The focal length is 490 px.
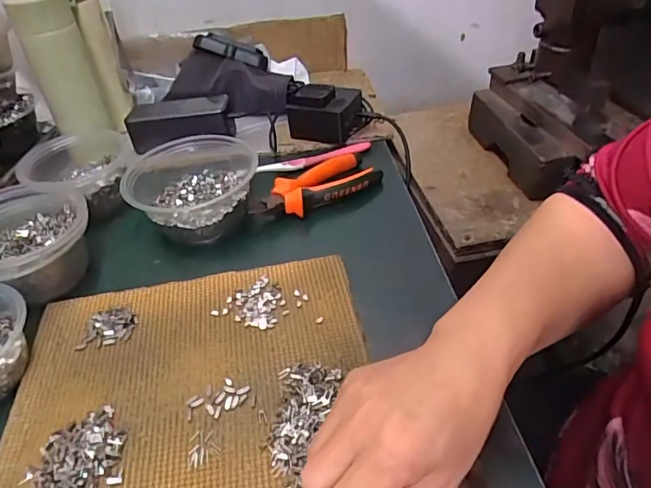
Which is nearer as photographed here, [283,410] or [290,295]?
[283,410]

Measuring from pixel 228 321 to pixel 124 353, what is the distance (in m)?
0.086

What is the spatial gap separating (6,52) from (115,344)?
1.527 ft

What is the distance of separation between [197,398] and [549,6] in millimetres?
480

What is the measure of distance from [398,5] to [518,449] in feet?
2.034

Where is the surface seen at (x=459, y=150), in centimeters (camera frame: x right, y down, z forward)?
(16.8, -11.8, 62.5)

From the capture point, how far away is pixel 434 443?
0.250 metres

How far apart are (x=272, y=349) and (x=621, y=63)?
450 millimetres

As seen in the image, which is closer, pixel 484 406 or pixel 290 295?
pixel 484 406

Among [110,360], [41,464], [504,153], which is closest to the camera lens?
[41,464]

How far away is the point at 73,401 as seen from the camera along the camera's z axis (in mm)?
361

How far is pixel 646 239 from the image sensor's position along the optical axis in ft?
1.131

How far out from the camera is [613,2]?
1.400ft

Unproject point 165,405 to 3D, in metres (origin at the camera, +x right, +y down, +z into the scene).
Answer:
(-0.116, 0.117, 0.354)

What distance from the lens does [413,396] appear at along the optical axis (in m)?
0.262

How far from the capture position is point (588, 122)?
513mm

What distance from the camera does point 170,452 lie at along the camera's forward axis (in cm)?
32.6

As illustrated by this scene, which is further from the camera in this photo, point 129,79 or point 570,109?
point 129,79

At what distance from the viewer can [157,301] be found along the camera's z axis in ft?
1.411

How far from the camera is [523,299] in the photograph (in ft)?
1.031

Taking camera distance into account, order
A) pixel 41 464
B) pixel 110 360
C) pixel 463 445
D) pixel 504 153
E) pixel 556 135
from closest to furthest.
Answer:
1. pixel 463 445
2. pixel 41 464
3. pixel 110 360
4. pixel 556 135
5. pixel 504 153

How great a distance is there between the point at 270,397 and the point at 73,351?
0.174 meters

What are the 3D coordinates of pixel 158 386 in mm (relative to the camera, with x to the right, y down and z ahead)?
(-125, 106, 366)
